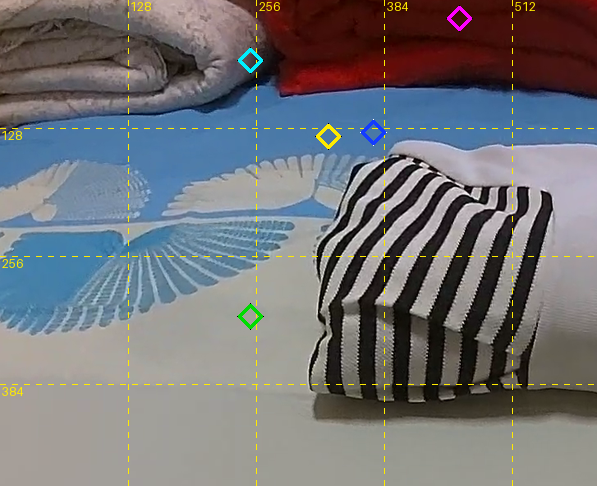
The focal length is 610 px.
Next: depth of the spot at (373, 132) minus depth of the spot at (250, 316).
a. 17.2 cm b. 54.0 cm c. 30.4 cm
c
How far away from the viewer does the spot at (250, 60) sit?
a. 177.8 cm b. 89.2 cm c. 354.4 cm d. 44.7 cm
b
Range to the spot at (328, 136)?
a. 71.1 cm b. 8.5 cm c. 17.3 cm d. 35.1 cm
a
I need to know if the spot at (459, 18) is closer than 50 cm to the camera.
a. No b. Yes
a
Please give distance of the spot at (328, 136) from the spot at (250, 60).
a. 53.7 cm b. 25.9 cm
b
